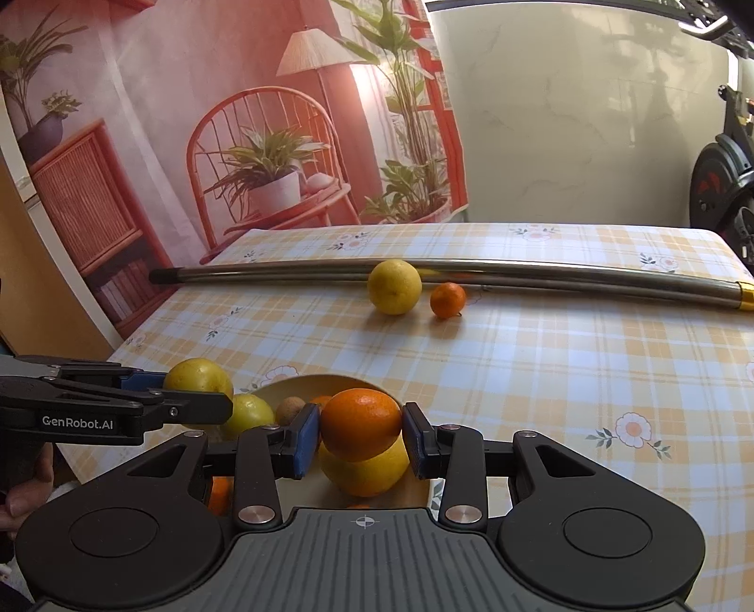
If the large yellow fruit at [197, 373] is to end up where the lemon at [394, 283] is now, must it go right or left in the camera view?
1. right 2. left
1. right

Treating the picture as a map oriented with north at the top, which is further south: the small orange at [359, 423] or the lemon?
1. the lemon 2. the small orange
2. the small orange

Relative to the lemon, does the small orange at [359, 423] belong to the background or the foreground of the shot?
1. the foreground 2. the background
1. the foreground

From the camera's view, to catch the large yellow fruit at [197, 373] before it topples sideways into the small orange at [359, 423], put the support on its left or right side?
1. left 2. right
2. right

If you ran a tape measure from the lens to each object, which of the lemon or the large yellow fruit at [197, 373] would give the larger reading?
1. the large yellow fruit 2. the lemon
2. the lemon

